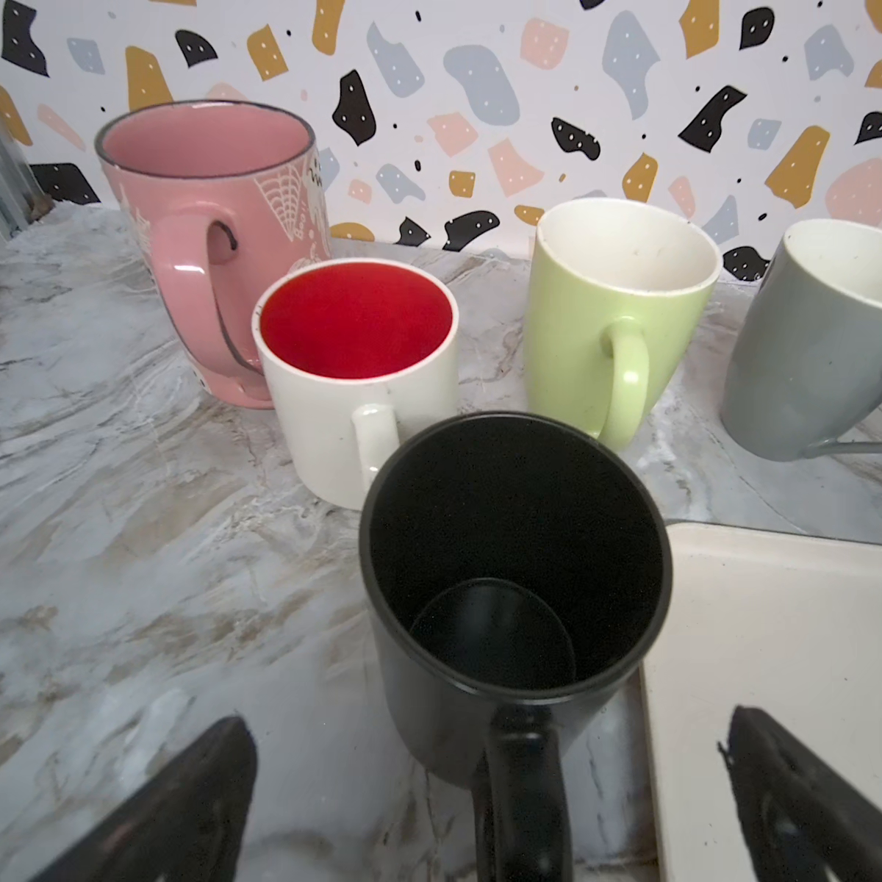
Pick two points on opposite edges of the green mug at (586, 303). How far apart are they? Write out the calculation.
Real size ≈ 7.5 cm
Edge pixels: (530, 277), (684, 350)
Size in pixels = √((684 - 530)² + (350 - 277)²) = 170 px
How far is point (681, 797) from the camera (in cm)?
17.3
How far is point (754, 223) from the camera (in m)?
0.42
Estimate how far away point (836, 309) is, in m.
0.21
